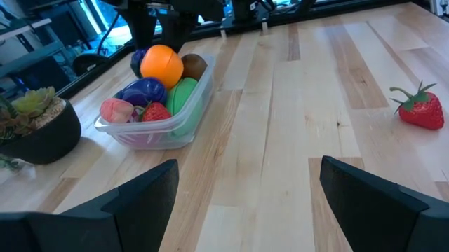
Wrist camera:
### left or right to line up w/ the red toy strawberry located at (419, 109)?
right

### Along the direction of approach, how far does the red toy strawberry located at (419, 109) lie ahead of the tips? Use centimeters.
10.3 cm

